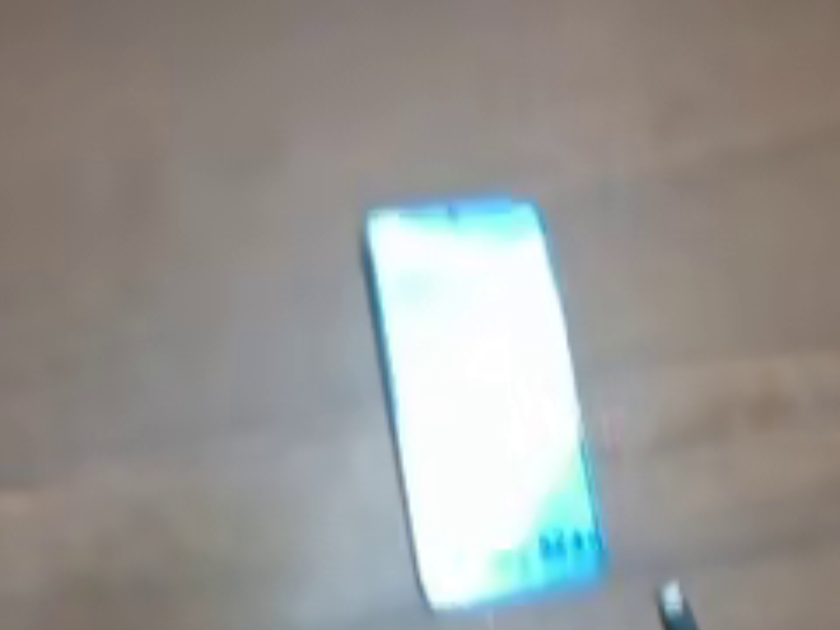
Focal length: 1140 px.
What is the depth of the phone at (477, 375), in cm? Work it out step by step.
Physical span ≈ 16.4 cm
Endpoints: (447, 204), (518, 597)
Apparent span = √((518 - 447)² + (597 - 204)²) = 399 px
Distance from the camera = focal length × physical span / apparent span = 1140 × 16.4 / 399 = 46.9 cm
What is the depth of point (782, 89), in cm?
51.8
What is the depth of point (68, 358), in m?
0.436
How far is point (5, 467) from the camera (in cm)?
42.6
